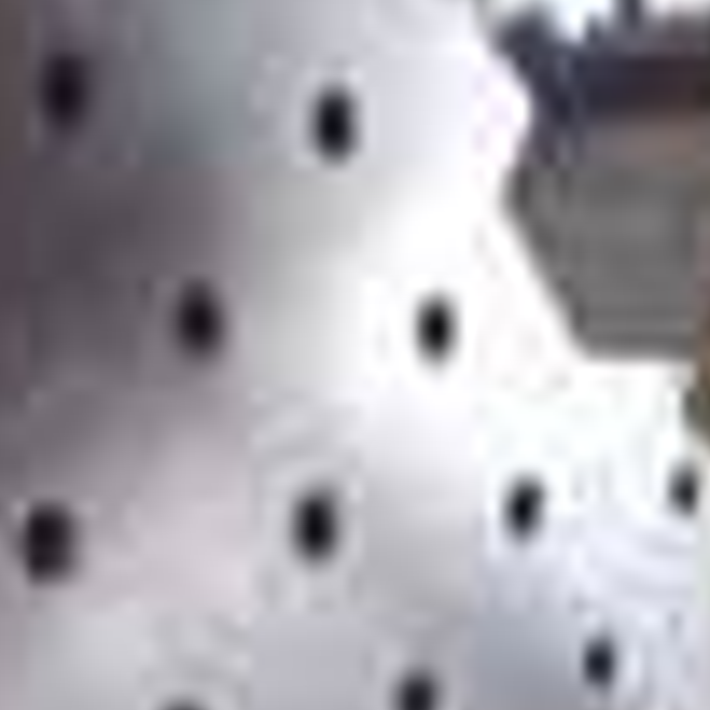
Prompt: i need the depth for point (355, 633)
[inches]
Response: 6.5

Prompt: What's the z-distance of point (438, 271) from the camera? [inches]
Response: 6.7

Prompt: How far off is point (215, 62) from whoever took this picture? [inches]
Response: 5.8

